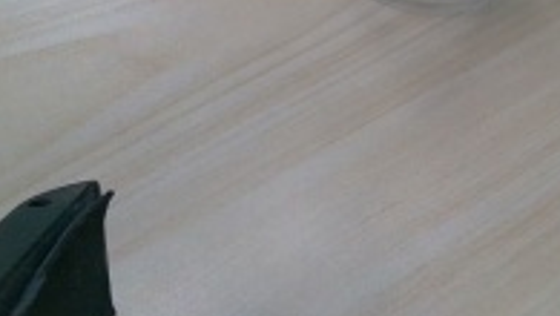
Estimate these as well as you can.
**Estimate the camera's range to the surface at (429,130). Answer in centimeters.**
18.9 centimeters

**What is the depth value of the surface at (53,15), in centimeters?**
19.1 centimeters

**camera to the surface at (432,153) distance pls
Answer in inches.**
7.3 inches

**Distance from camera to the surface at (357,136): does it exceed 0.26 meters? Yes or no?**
no

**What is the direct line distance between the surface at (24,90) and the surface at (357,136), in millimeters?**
95 millimeters

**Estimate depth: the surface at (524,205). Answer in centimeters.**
17.9 centimeters

